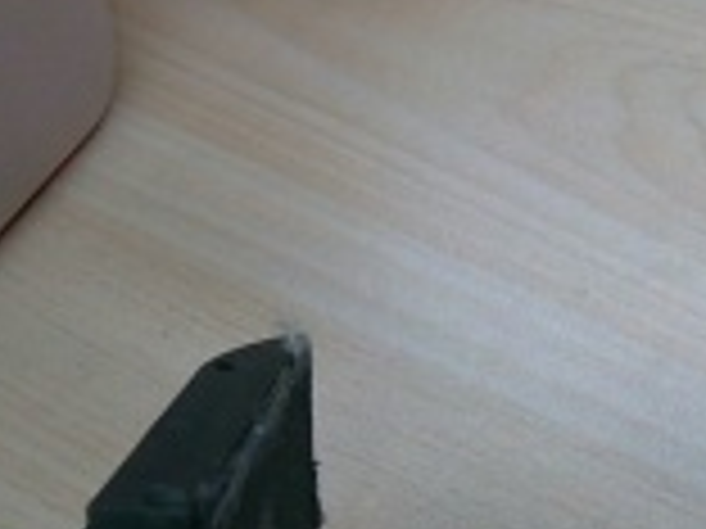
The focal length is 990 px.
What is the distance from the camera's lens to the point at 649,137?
170 millimetres

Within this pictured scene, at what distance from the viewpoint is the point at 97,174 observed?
17.6 centimetres

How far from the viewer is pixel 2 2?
0.15 m

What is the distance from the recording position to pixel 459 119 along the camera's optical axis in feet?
0.58

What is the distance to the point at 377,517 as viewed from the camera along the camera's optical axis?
0.14m

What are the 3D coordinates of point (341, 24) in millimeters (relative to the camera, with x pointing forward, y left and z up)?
(190, 1, 45)

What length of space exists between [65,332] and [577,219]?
8.4cm

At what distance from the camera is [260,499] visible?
0.261ft

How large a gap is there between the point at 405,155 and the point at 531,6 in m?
0.04

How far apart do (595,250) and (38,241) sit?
9.1cm

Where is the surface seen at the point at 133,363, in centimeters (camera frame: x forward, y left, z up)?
(15.7, 3.3, -1.6)

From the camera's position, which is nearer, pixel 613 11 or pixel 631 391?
pixel 631 391

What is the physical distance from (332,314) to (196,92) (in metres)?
0.05

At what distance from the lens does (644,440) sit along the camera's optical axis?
141 millimetres

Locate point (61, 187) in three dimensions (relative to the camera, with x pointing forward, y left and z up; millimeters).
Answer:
(176, 48, 13)

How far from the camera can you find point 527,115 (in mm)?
175

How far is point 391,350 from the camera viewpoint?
153mm

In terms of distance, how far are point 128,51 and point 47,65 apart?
3.1cm

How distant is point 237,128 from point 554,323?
0.217 feet

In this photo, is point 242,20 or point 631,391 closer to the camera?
point 631,391

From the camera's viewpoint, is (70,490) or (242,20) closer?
(70,490)
